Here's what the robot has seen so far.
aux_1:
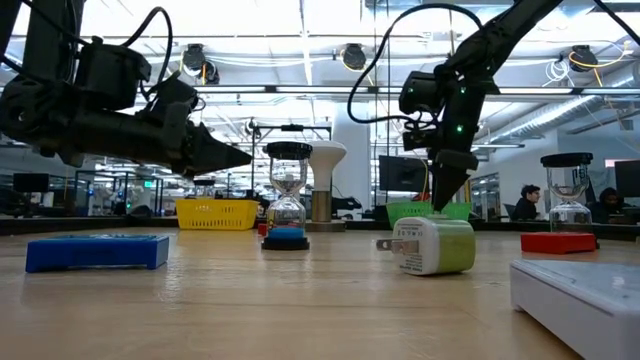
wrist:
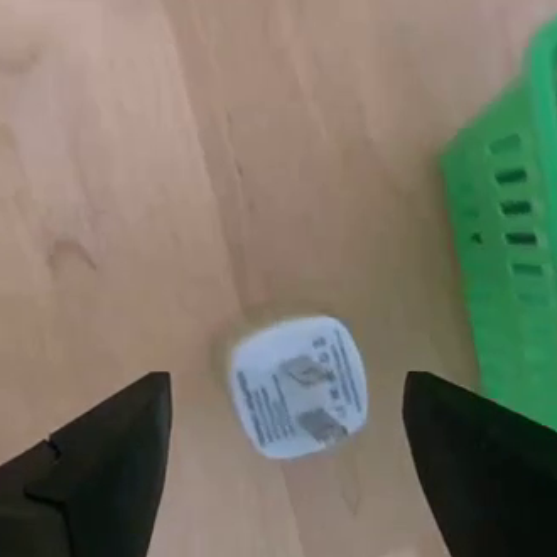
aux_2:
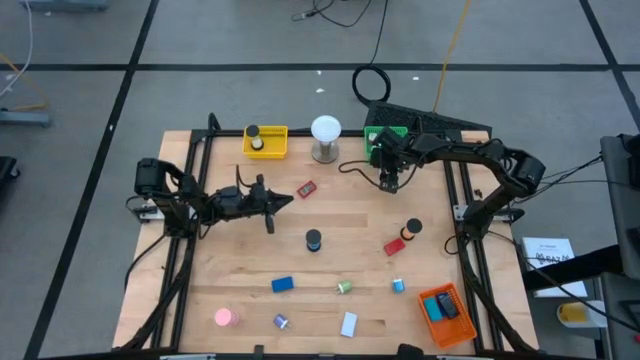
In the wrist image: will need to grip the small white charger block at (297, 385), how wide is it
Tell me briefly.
Maybe 0.029 m.
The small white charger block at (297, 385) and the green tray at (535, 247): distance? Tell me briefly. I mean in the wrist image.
Best guess: 0.058 m.
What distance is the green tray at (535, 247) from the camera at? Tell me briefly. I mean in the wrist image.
Roughly 0.115 m.
